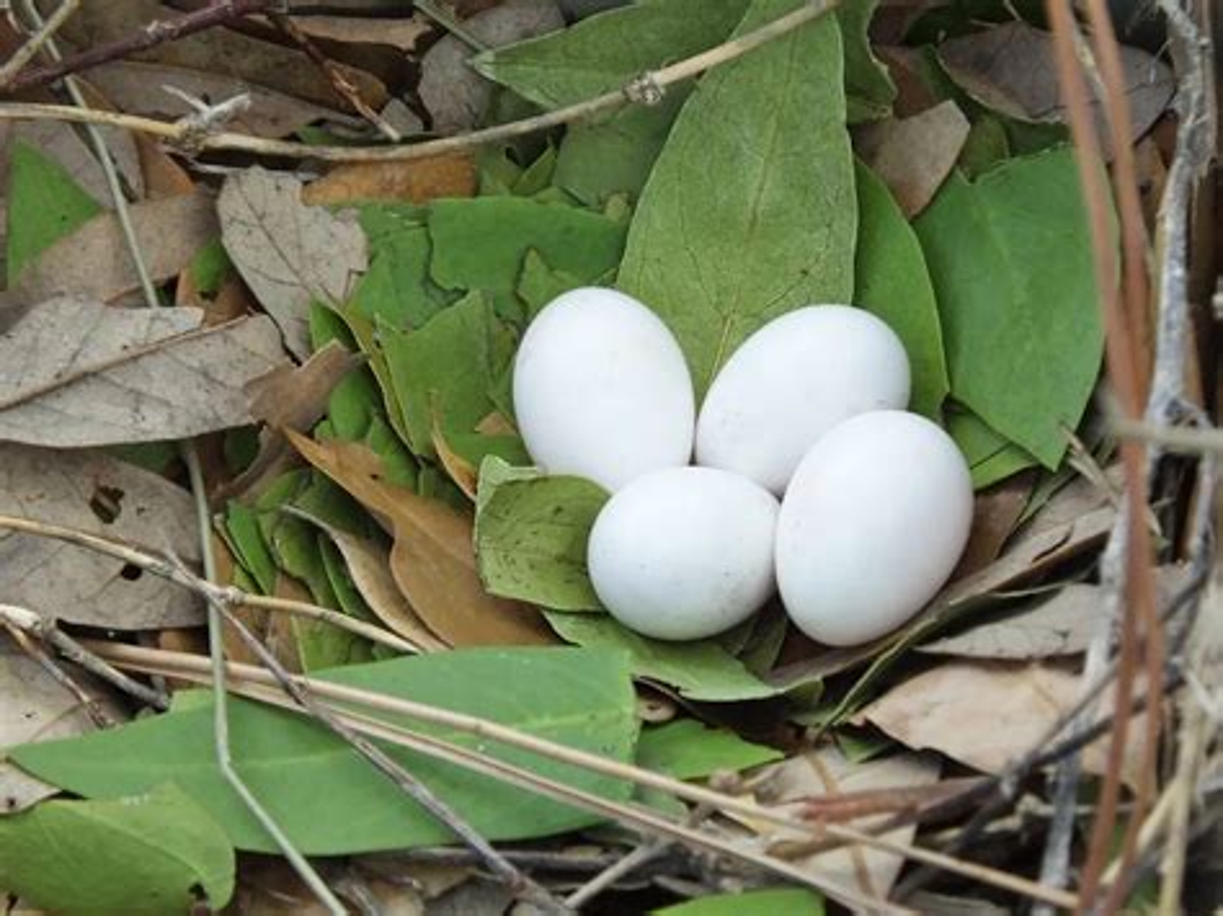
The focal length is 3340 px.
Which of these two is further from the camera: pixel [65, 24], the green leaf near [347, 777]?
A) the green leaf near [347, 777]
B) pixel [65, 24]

B

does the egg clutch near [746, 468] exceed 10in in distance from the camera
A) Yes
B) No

A

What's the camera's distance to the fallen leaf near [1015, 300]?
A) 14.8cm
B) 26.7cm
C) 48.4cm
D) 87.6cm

C

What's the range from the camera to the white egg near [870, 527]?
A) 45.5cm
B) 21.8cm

A

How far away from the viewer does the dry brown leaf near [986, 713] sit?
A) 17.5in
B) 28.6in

A

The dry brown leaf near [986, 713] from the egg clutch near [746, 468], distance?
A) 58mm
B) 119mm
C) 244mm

A

